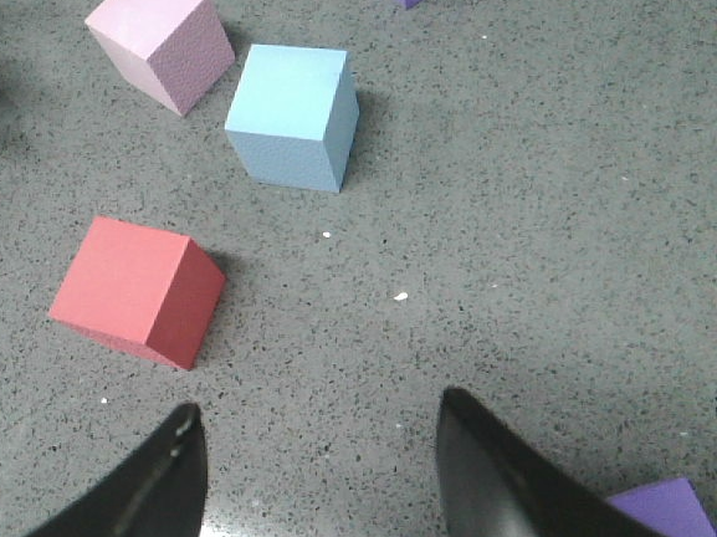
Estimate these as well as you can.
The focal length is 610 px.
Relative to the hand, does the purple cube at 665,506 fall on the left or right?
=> right
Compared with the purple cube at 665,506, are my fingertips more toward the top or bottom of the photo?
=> top
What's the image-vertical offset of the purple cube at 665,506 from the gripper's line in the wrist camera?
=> 97 mm down
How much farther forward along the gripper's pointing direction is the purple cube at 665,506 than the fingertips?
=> 96 mm
